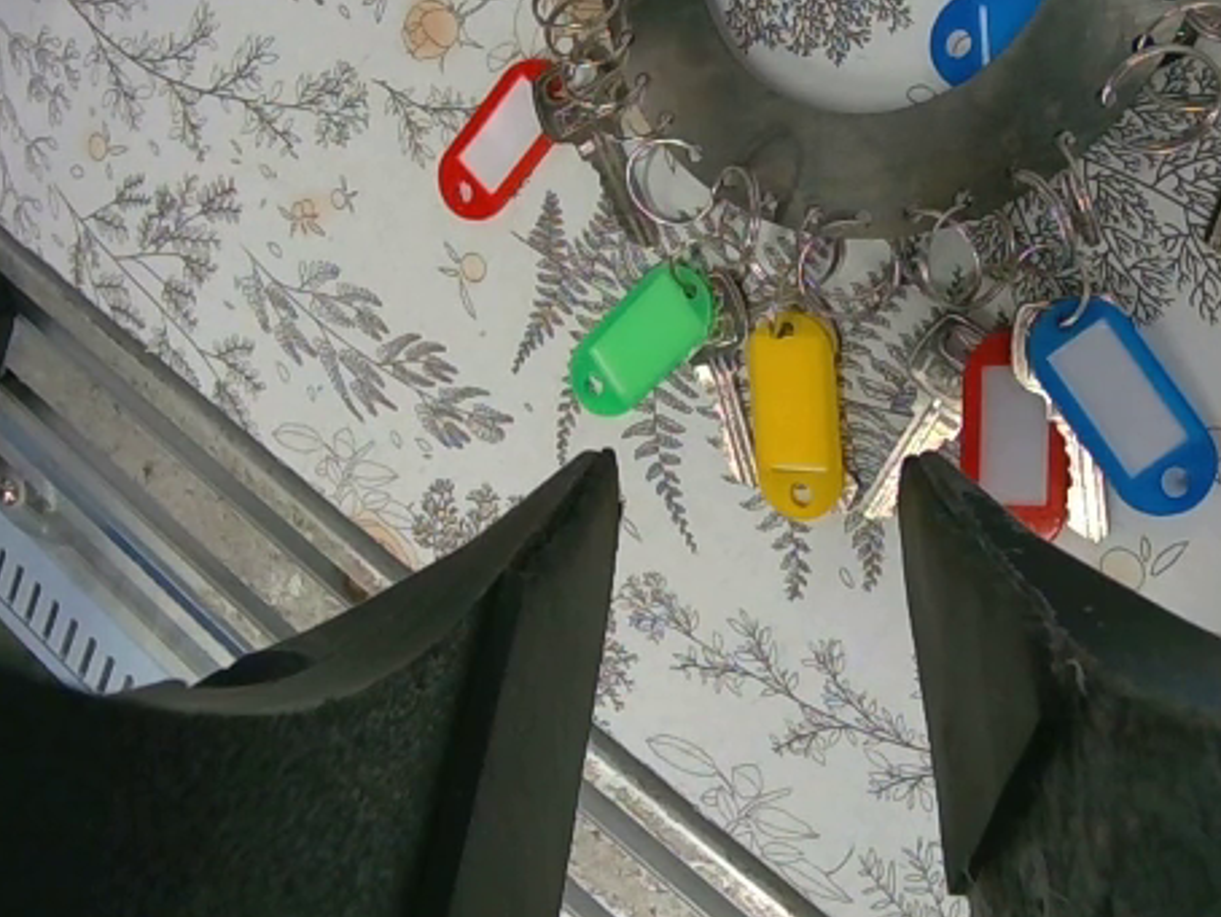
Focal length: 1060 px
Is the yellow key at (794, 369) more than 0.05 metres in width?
no
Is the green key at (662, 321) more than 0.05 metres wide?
no
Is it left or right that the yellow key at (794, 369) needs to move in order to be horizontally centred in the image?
left
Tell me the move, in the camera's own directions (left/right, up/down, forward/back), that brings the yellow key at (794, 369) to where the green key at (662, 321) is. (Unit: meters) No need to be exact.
0.03 metres to the left, 0.01 metres up and 0.01 metres forward
